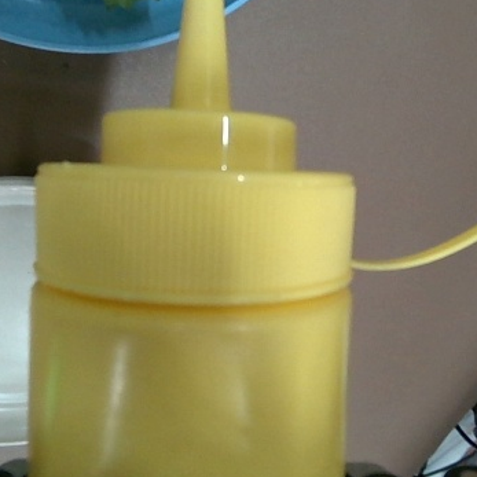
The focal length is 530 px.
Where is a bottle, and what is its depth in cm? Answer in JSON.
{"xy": [191, 290], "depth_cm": 7.6}
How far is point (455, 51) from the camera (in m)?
0.29
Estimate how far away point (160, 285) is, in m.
0.08
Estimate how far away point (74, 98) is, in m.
0.24
